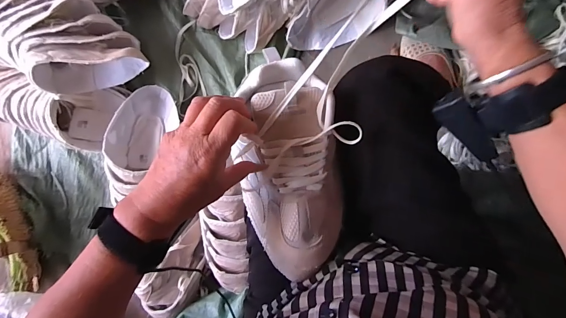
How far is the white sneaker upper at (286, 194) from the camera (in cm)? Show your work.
Endpoints: (266, 49), (307, 277)
True span ≈ 27.1 cm
Span in pixels = √((307 − 266)² + (277 − 49)²) = 232 px
Focal length ≈ 310 px
Depth = focal length × true span ÷ span in pixels = 310 × 27.1 ÷ 232 = 36.2 cm
